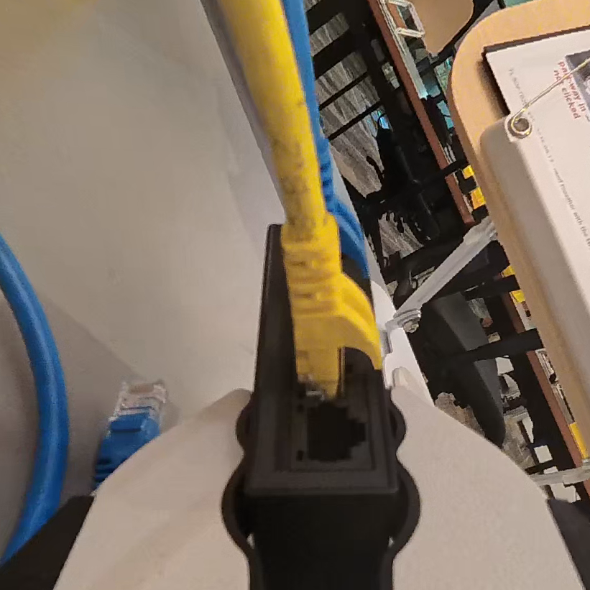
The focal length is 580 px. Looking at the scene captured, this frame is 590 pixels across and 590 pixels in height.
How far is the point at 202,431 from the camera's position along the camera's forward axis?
0.11 meters

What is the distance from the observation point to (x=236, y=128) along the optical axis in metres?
0.37

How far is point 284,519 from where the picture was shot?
0.285 ft

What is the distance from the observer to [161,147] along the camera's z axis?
0.908ft

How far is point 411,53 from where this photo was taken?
2835mm

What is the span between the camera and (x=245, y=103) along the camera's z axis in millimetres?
415

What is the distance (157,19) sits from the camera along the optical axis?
13.61 inches

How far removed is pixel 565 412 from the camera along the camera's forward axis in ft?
6.35

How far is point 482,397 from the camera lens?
5.058 feet

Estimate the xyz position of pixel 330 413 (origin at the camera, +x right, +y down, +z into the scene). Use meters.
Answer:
(0.007, 0.022, 0.099)
